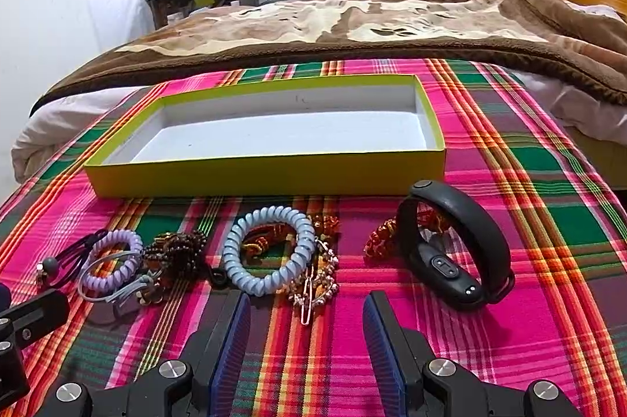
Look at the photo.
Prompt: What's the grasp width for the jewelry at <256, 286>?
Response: 5.2 centimetres.

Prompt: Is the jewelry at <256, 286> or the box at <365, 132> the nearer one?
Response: The jewelry.

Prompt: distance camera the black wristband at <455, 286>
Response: 15.6 centimetres.

